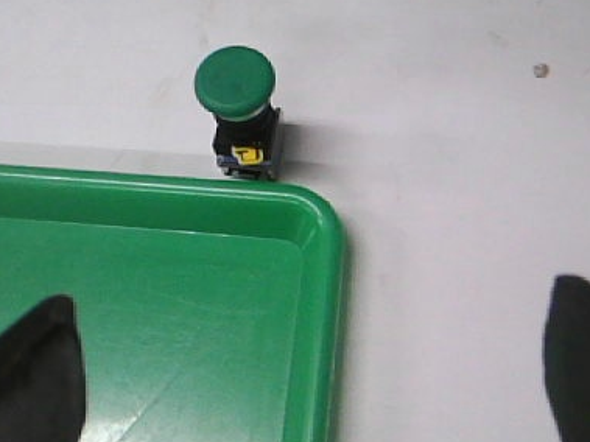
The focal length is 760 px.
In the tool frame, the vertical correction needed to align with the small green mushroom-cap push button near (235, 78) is 29 millimeters down.
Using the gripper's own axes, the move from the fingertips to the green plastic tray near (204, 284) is 55 millimeters left, 135 millimeters down and 237 millimeters forward.
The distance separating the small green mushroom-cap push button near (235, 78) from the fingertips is 247 millimeters.
